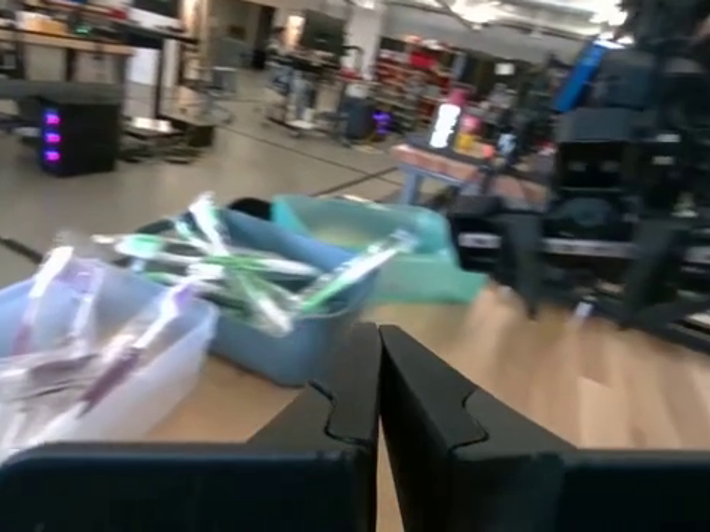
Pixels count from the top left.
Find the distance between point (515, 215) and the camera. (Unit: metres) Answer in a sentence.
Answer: The depth of point (515, 215) is 0.35 metres.
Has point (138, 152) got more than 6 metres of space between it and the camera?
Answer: No.
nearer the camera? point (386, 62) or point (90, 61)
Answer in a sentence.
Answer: For point (386, 62) versus point (90, 61), closer to the camera is point (90, 61).
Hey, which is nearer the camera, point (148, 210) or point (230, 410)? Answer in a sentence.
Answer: Of point (148, 210) and point (230, 410), the one in front from the camera's view is point (230, 410).
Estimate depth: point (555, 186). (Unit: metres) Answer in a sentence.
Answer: The distance from the camera to point (555, 186) is 0.34 metres.
